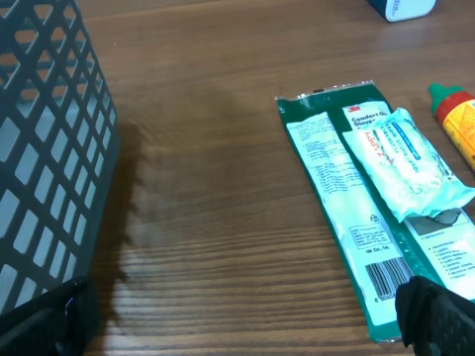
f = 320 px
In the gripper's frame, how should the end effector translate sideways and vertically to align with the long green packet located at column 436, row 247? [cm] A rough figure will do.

Go 16 centimetres to the right and 11 centimetres down.

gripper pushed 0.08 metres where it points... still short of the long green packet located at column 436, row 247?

yes

